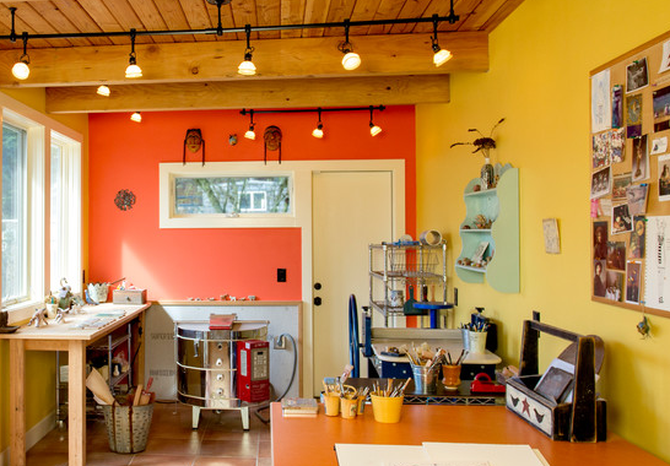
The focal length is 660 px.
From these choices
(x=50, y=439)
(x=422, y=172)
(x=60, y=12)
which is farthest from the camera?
(x=422, y=172)

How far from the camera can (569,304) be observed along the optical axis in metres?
2.94

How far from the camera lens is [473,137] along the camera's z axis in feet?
13.9

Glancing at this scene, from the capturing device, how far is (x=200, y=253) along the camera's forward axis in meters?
5.60

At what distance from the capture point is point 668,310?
7.21ft

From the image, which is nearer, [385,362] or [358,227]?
[385,362]

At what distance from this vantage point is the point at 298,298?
5674 mm

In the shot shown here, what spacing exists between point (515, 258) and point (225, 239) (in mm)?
2789

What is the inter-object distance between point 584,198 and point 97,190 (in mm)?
4122

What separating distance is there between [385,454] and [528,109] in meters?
1.97

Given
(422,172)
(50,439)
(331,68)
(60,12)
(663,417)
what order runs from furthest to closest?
(422,172) > (50,439) > (331,68) > (60,12) > (663,417)

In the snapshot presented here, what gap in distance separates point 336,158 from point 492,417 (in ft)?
11.1

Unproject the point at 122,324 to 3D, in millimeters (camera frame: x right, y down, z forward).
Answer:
(-1571, 676, 4742)

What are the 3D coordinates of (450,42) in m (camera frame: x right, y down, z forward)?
(0.64, -1.09, 3.91)

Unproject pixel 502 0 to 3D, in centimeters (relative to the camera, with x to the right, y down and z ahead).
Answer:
(79, -113, 335)

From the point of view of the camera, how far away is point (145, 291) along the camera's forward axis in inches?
215

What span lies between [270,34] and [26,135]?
207 cm

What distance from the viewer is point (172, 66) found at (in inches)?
147

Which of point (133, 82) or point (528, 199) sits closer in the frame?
point (528, 199)

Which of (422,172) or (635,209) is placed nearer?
(635,209)

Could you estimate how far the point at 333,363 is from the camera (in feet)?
18.9

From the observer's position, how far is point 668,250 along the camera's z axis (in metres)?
2.18

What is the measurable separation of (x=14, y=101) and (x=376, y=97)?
246 centimetres
